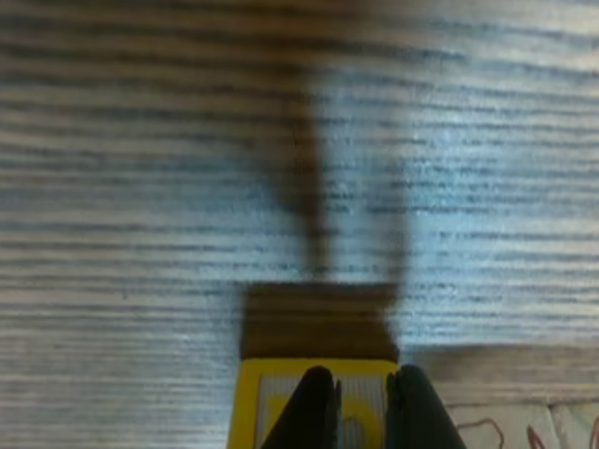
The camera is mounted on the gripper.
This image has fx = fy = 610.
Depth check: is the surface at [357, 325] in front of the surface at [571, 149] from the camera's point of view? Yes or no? No.
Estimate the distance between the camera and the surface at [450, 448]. 0.069 m.
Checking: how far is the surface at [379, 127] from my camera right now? 0.080 m.
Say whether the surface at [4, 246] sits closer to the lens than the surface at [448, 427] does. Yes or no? No.
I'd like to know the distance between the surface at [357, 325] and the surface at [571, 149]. 0.048 m.
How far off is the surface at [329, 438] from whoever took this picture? 0.079 m.
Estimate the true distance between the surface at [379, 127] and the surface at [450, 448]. 0.040 m.
